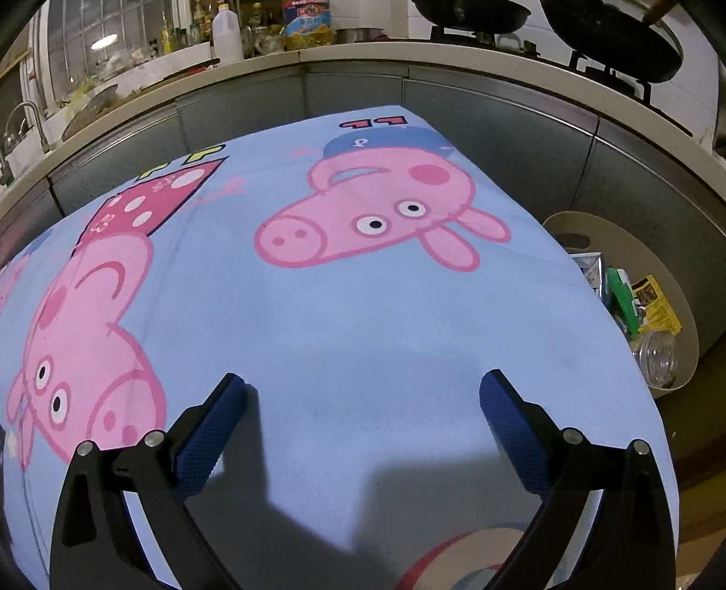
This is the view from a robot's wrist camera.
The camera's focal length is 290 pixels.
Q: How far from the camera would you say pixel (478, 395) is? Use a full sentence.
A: The z-distance from the camera to pixel (478, 395) is 108 mm.
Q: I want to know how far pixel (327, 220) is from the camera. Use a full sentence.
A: The image puts pixel (327, 220) at a depth of 181 mm.
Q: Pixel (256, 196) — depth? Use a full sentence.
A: Pixel (256, 196) is at a depth of 208 mm.
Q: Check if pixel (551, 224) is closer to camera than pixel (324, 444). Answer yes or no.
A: no
